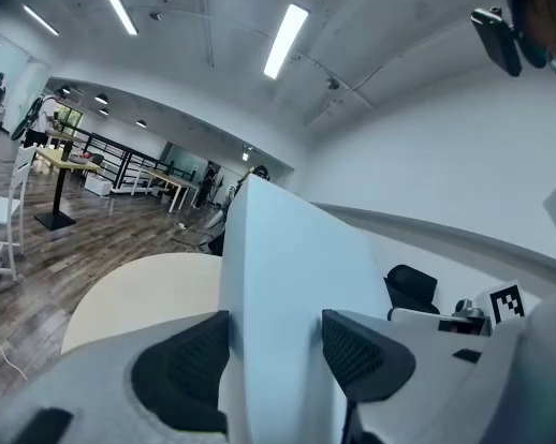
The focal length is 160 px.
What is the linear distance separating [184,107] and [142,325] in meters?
3.828

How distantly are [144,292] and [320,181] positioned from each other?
8.384 ft

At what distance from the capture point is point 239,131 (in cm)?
302.8

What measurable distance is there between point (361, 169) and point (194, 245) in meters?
2.647

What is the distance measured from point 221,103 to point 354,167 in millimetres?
2882

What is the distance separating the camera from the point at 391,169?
131.7cm

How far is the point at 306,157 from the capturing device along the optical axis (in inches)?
135.57

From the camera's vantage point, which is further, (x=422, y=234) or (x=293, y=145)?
(x=293, y=145)

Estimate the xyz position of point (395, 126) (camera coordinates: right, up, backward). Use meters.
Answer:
(1.280, 1.064, -1.423)

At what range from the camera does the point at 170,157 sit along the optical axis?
452.9cm

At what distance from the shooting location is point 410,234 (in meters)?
1.069

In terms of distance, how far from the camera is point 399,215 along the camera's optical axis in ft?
3.551

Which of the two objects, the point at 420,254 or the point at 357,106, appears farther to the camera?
the point at 357,106

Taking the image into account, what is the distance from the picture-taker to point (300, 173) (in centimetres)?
344.0

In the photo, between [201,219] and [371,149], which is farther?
[201,219]

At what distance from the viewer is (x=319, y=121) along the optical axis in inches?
115.02

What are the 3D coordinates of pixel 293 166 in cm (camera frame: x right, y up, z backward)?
(33.5, 119.4, -341.3)
